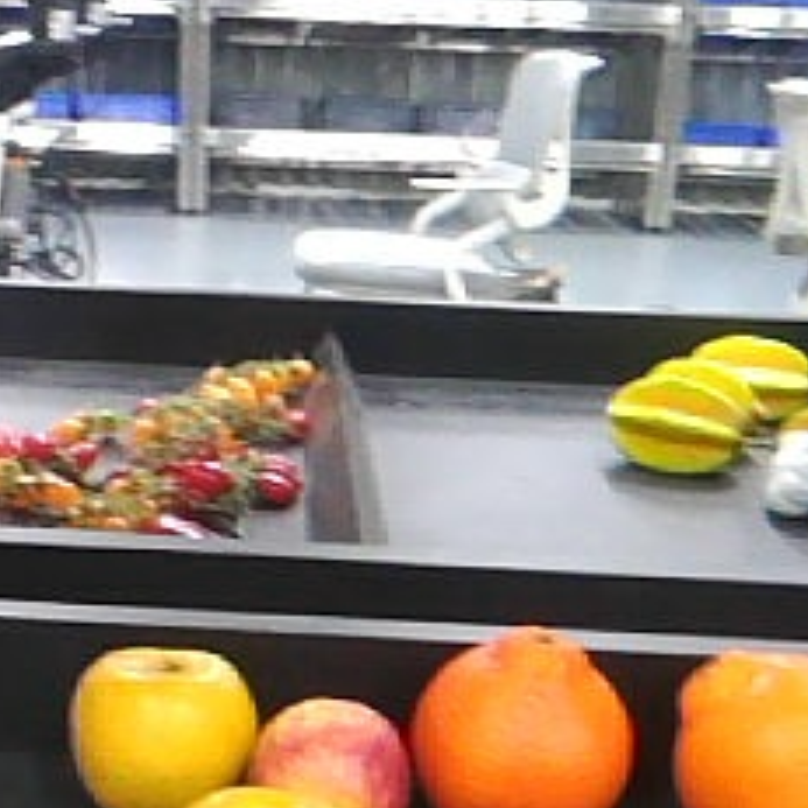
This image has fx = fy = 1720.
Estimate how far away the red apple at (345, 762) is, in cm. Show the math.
Physical size ≈ 6.9 cm
Edges: (266, 721), (412, 798)
Size in pixels = √((412 - 266)² + (798 - 721)²) = 165 px
Depth = focal length · physical size / size in pixels = 1720 · 6.9 / 165 = 71.9 cm
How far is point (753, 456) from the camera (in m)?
1.365
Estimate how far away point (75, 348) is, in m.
1.578
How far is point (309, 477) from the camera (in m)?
1.290
